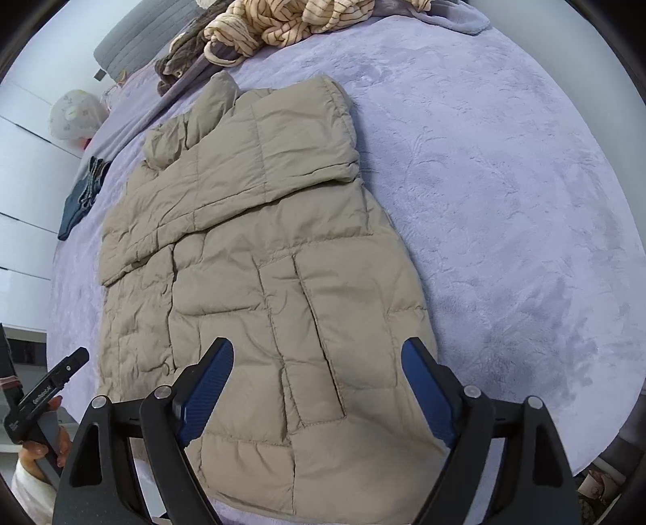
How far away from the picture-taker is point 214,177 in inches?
10.25

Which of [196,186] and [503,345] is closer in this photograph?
[503,345]

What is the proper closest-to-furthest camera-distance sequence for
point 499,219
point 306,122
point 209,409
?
point 209,409 < point 499,219 < point 306,122

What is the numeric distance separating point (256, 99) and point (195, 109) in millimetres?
113

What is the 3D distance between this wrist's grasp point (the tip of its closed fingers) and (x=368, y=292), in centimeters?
7.7

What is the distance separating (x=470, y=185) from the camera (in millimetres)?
201

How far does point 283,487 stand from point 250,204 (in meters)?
0.27

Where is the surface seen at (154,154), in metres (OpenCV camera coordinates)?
(-0.294, -0.220, 0.337)

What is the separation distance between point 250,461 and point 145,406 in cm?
16.8

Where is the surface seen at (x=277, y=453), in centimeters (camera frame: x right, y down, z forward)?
(-3.3, 15.1, 17.1)

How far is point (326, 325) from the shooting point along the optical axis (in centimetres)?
19.5

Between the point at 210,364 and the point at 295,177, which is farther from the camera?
the point at 295,177

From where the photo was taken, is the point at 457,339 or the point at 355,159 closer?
the point at 457,339

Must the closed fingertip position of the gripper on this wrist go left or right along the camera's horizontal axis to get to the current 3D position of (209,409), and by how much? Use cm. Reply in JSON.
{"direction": "left", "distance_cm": 4.2}

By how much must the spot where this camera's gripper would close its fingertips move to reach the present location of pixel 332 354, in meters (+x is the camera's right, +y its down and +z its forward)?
(0.011, 0.024, 0.058)

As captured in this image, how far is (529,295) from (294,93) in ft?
1.10

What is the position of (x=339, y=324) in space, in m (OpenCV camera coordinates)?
(0.017, 0.038, 0.193)

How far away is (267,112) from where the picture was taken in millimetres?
254

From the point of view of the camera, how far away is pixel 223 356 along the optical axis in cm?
9.9

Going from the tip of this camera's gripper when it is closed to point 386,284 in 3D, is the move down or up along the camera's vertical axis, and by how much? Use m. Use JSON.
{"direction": "up", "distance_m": 0.030}

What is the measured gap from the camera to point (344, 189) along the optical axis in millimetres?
215

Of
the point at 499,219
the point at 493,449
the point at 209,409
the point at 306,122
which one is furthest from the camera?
the point at 306,122

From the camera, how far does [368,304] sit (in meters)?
0.19

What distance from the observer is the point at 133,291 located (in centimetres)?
32.4

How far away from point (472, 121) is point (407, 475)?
1.157 feet

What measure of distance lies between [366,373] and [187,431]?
0.14 metres

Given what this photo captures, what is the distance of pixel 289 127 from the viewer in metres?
0.24
